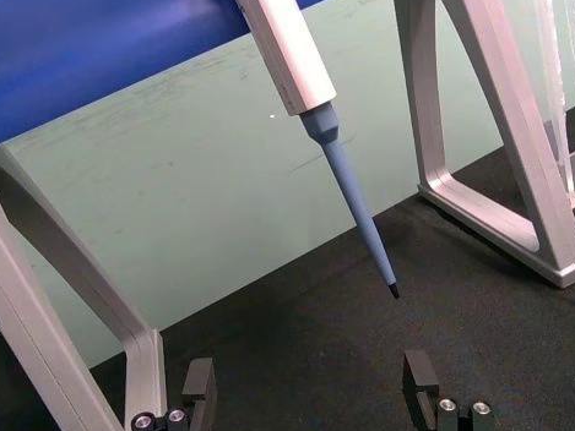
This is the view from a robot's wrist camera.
**Camera-to-spot at pixel (345,284) range (inches)? Return JSON.**
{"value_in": 15.3}

**Not the pixel distance, the real one: how far is the spot at pixel (437,146) from the spot at pixel (547,277) (inches)? Return JSON.**
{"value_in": 5.6}

**Tell me the distance from the viewpoint to the spot at pixel (256,60). (in inches) Return JSON.**
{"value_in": 26.1}

**please estimate depth for the spot at pixel (315,201)
(in inches) Return JSON.**
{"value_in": 30.3}

**For my depth test, please say which of the spot at pixel (399,145) and the spot at pixel (547,277) is the farther object. Return JSON.**
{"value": "spot at pixel (399,145)"}

**At what distance from the camera does the spot at pixel (260,172) appear (inches)? Return JSON.**
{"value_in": 28.4}

**the spot at pixel (437,146) further than 30 inches from cam
Return JSON.**
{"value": false}

